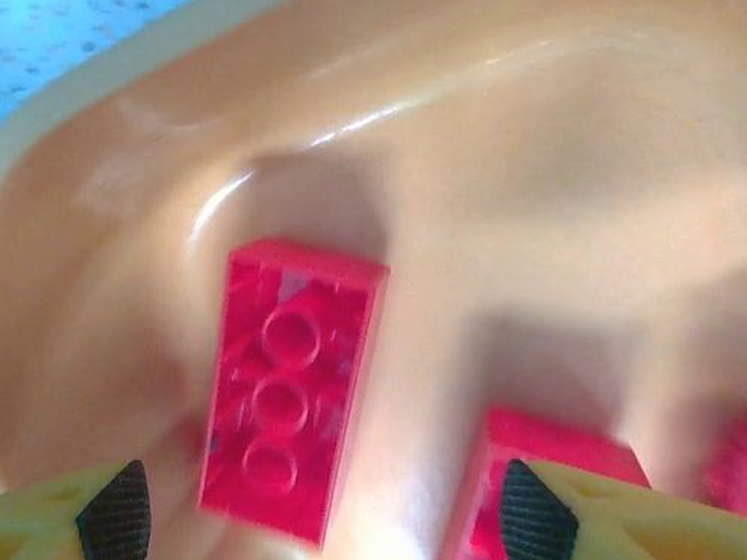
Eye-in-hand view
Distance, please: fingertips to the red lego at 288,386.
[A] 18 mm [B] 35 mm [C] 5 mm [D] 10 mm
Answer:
[B] 35 mm
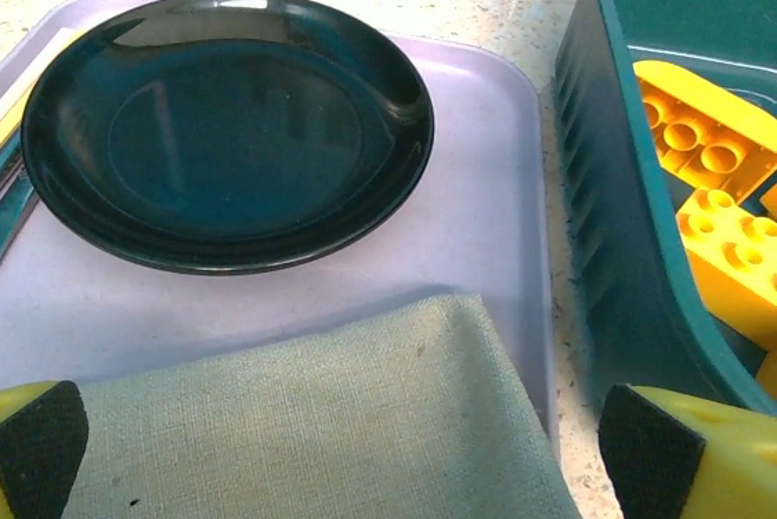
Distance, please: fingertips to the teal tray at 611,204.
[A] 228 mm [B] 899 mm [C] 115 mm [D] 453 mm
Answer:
[C] 115 mm
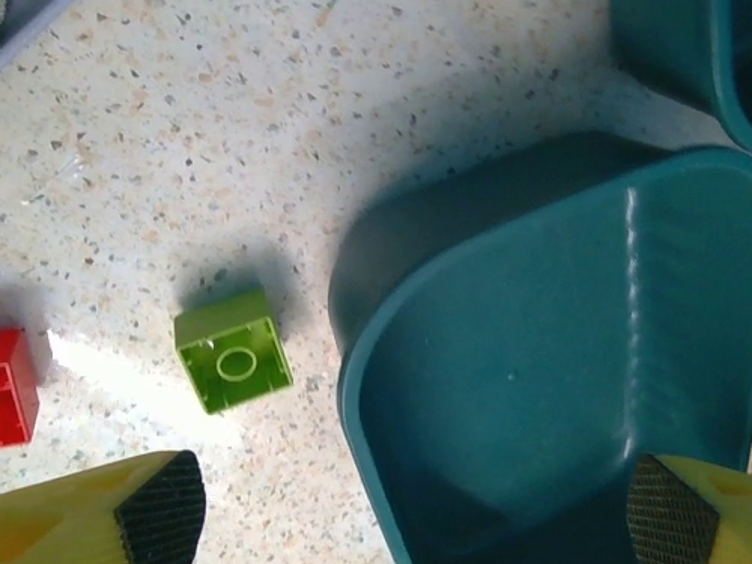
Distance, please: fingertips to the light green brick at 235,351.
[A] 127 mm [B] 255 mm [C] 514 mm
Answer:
[A] 127 mm
